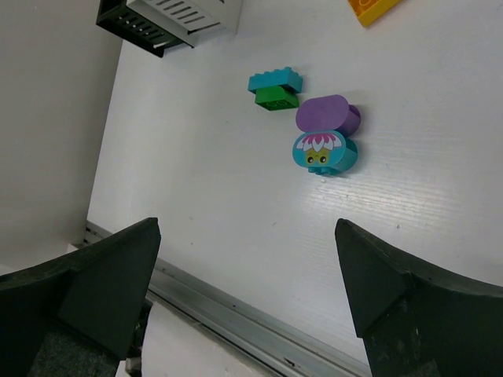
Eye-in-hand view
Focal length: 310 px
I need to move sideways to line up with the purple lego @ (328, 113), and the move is 8 cm right.
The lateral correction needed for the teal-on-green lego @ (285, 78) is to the right.
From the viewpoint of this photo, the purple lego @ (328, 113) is 32 cm away.
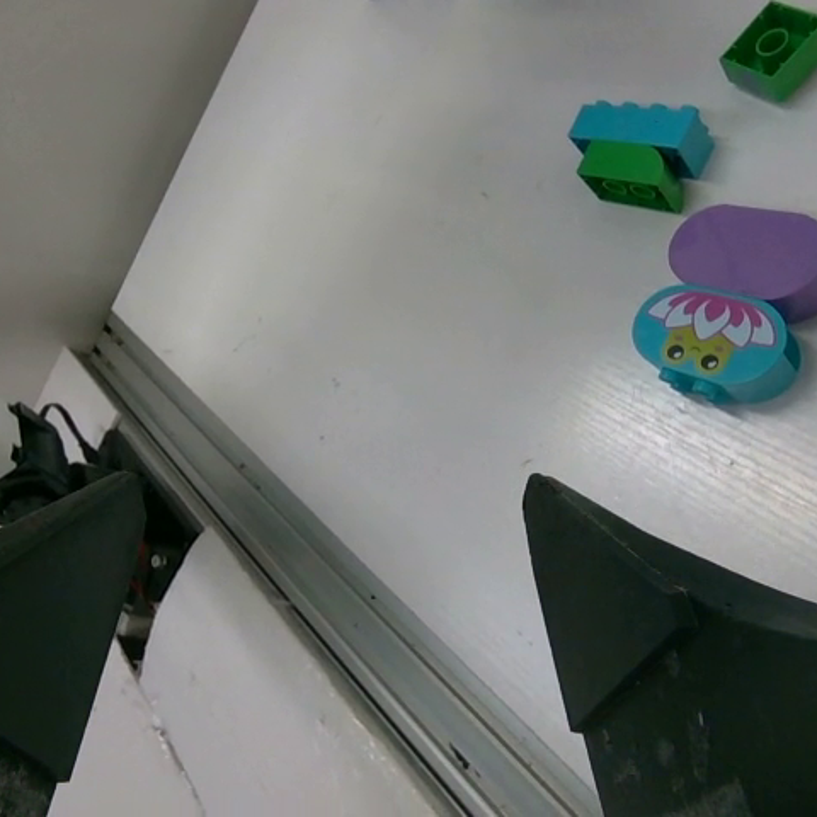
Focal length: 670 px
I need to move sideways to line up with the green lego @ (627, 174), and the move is 14 cm right.
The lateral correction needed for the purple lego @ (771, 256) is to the right.
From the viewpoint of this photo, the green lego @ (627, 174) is 33 cm away.
